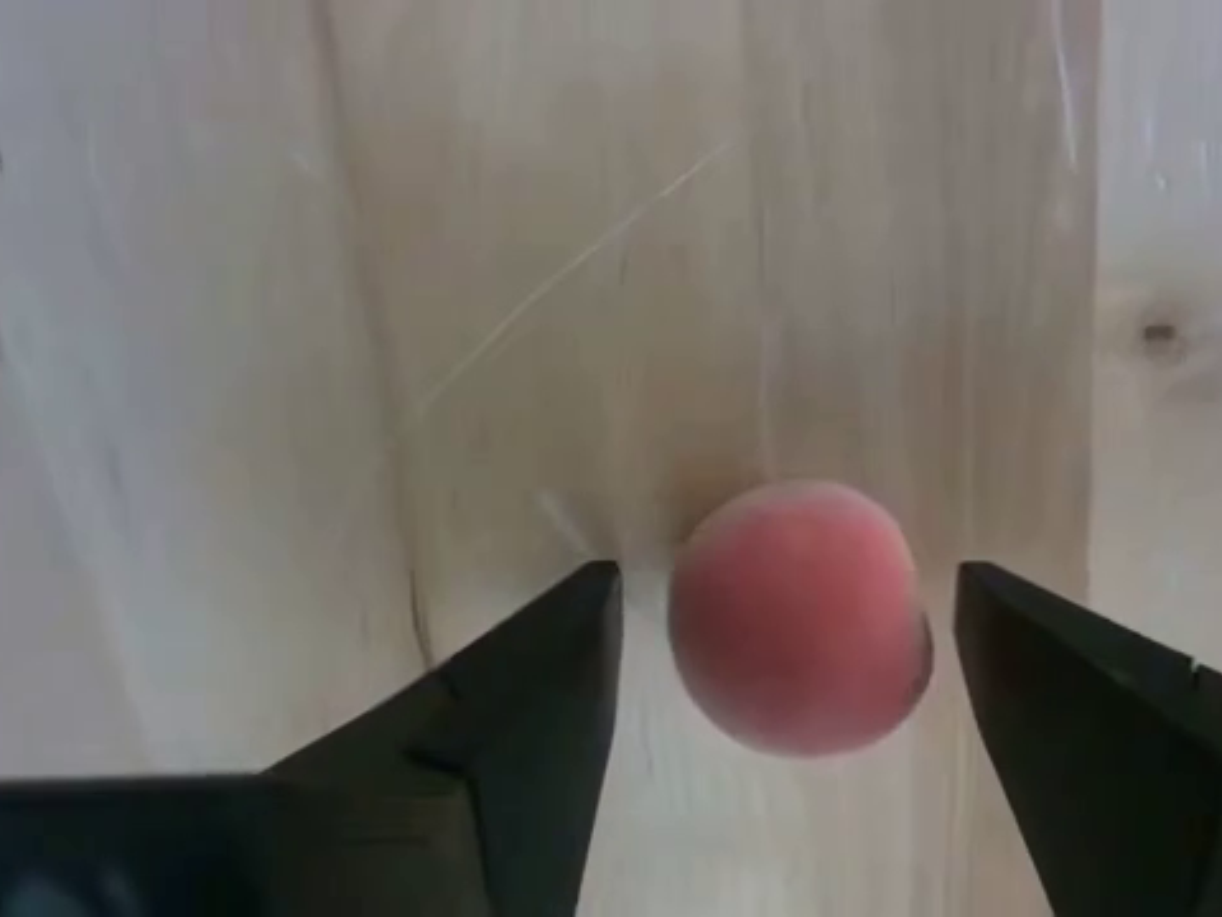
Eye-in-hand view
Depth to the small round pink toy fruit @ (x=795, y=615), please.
It's about 3.6 in away.
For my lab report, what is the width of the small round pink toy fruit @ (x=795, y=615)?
1.1 in
